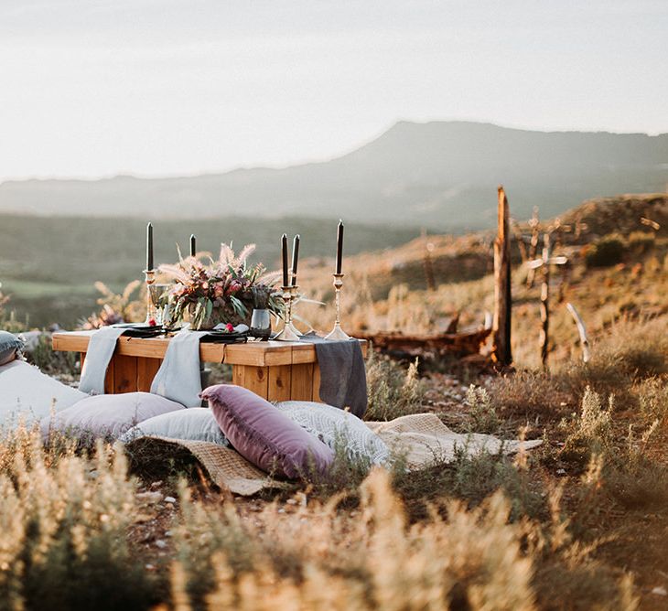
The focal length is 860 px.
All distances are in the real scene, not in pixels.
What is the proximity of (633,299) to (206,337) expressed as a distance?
12.1 meters

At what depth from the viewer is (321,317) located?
12.4 meters

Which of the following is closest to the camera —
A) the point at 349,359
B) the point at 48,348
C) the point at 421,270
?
the point at 349,359

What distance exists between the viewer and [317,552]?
254 centimetres

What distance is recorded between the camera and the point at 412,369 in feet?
23.1

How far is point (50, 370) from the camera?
8.47m

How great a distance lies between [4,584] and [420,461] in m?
2.68

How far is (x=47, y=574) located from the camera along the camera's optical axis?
2.39 meters

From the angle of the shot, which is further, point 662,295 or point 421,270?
point 421,270

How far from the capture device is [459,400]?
7582mm

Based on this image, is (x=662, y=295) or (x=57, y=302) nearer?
(x=662, y=295)

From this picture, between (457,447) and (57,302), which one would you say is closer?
(457,447)

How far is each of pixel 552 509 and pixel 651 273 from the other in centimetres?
1549

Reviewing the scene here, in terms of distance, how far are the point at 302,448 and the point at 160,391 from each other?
6.01 ft

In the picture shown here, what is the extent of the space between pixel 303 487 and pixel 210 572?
5.08 feet

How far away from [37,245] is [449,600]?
5506 cm

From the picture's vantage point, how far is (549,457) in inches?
196

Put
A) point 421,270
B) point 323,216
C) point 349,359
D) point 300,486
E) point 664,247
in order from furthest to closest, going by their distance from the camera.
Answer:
point 323,216, point 421,270, point 664,247, point 349,359, point 300,486

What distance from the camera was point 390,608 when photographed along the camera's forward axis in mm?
2053

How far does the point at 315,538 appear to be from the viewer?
263 cm

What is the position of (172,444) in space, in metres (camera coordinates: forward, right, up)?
(4.39, -0.83, -0.71)

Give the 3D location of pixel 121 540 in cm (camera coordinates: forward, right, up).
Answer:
(274, -68, -75)

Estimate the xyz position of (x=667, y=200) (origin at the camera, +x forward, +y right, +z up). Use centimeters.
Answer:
(2419, 939, 295)
